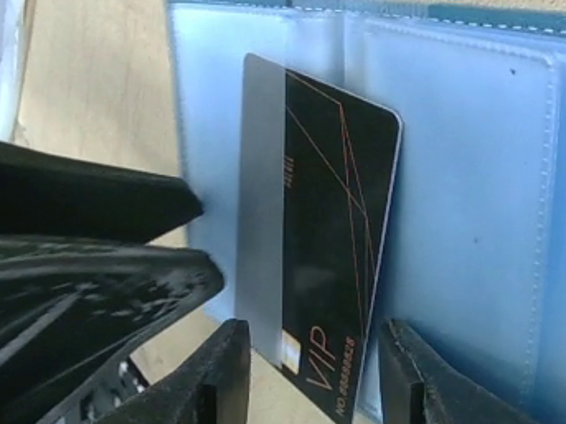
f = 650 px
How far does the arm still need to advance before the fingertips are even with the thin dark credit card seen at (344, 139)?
24 millimeters

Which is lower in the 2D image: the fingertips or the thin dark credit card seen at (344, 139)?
the fingertips

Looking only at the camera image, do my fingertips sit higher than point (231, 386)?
yes

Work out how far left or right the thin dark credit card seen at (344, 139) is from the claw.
6 millimeters to the right

